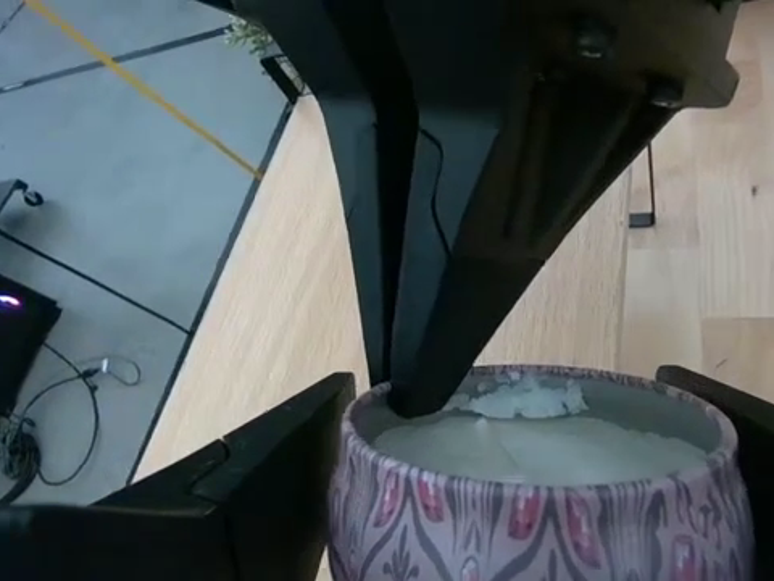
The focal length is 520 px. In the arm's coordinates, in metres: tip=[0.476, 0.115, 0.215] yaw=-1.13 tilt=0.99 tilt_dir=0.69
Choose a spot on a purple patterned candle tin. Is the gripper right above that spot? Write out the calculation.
Purple patterned candle tin: pixel (545, 470)
Spot straight below the gripper: (500, 386)
Offset right in the picture ≈ 0.011 m
Offset up in the picture ≈ -0.022 m
Picture right, in the arm's axes = (cos(yaw), sin(yaw)) = (cos(-1.13), sin(-1.13)) = (0.427, -0.904)
Picture up, in the arm's axes = (-sin(yaw), cos(yaw)) = (0.904, 0.427)
Move = offset right · picture right + offset up · picture up = 0.011 · (0.427, -0.904) + (-0.022) · (0.904, 0.427) = (-0.015, -0.019) m
New position = tip + move = (0.476, 0.115) + (-0.015, -0.019) = (0.461, 0.096) m
Length of the move = √((-0.015)² + (-0.019)²) = 0.024 m
Lined up (within 0.02 m)? 0.024 ≥ 0.02, so no
